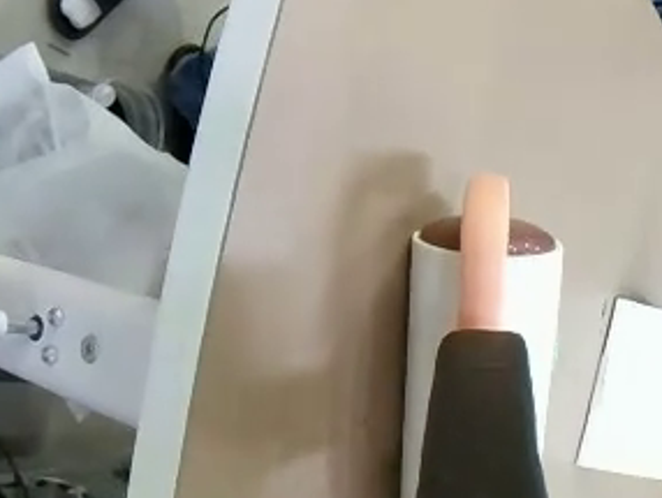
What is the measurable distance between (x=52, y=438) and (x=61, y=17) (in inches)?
23.68

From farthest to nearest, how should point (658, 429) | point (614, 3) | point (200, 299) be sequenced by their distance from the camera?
1. point (658, 429)
2. point (614, 3)
3. point (200, 299)

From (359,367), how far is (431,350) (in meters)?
0.023

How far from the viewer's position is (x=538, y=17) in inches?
12.11

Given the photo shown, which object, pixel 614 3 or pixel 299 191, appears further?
pixel 614 3

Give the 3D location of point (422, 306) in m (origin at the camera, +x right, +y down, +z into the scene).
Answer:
(0.027, 0.017, 0.244)

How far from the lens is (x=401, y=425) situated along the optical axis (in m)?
0.276

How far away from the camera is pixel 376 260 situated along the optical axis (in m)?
0.245

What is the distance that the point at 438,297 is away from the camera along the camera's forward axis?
0.237 metres

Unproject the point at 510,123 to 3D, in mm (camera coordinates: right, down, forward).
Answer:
(66, -47, 305)

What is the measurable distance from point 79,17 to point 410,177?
3.101ft

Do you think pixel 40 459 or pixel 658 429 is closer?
pixel 658 429

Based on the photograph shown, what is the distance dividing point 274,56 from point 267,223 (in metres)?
0.040

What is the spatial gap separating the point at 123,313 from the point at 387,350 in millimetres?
112

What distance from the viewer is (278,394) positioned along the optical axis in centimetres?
21.8

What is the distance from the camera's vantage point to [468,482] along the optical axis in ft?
0.395

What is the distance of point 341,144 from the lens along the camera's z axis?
221 millimetres

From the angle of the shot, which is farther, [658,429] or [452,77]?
[658,429]

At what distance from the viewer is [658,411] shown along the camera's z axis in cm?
46.6

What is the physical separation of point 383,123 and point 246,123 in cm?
5.5

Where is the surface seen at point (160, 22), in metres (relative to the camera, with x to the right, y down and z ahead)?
(-0.257, -0.343, 1.218)

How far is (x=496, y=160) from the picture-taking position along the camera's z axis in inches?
11.78

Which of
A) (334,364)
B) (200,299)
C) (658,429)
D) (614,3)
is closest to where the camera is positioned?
(200,299)
